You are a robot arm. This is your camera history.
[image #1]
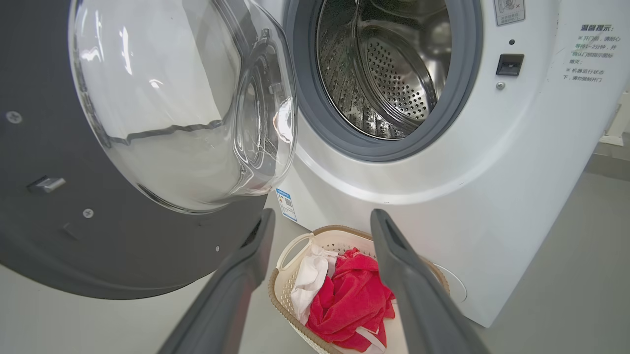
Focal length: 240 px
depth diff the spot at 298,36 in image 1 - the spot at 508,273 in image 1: 9 cm
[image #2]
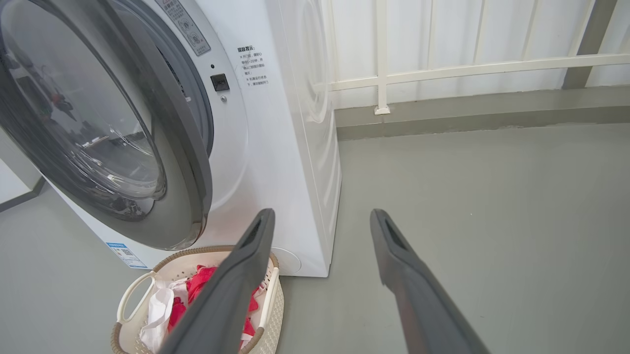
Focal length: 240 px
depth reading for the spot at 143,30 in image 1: 18 cm
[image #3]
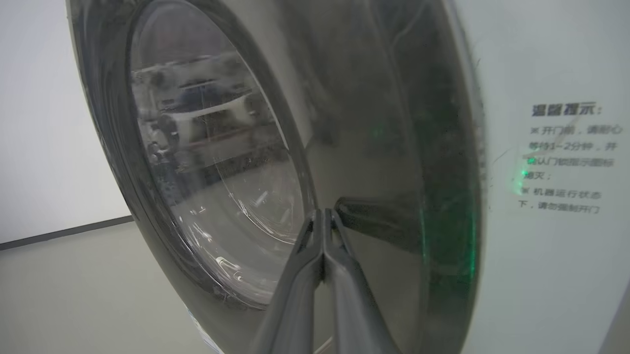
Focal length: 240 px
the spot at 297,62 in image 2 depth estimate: 37 cm
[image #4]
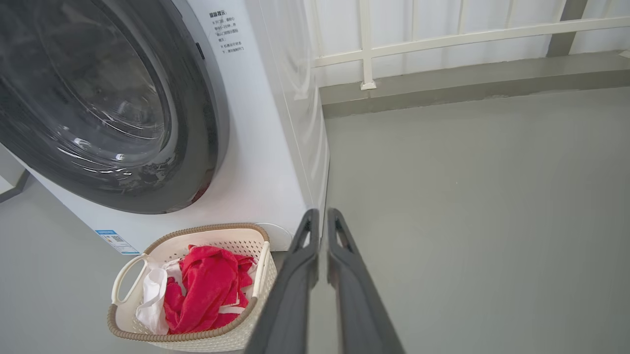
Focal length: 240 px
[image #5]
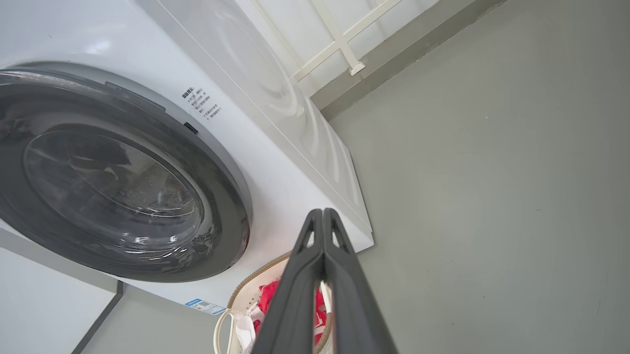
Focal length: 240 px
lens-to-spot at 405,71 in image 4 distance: 120 cm
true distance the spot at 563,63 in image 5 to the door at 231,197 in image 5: 81 cm
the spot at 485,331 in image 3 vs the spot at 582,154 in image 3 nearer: the spot at 582,154 in image 3
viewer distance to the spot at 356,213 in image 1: 51 cm
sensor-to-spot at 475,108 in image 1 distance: 29 cm
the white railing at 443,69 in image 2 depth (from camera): 104 cm
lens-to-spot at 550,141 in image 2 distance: 85 cm
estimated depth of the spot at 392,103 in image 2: 125 cm
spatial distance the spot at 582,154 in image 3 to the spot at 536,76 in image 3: 3 cm
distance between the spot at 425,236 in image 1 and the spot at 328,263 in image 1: 18 cm
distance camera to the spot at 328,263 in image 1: 45 cm
